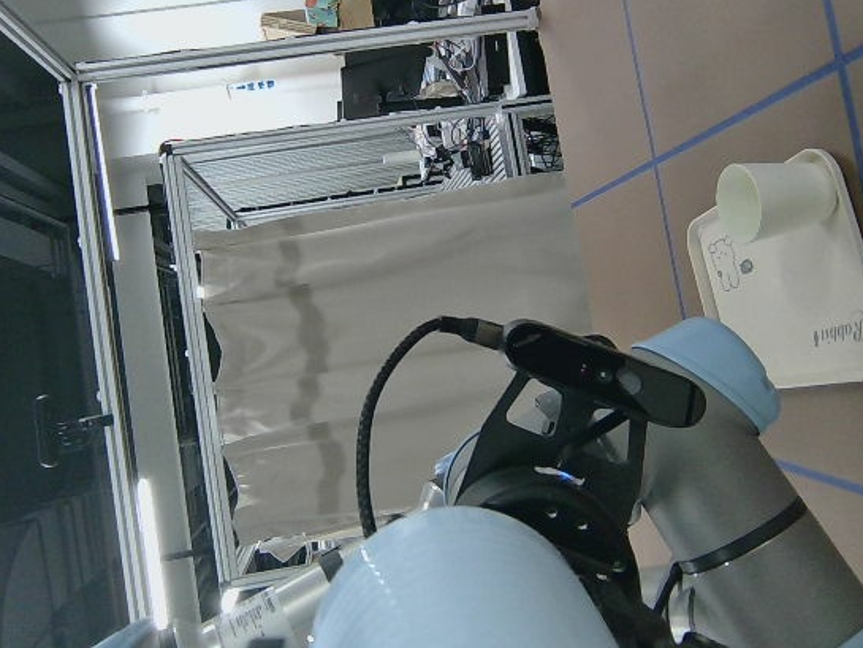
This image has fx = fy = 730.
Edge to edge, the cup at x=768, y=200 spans 6.5 centimeters.
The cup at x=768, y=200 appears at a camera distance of 65.4 centimeters.
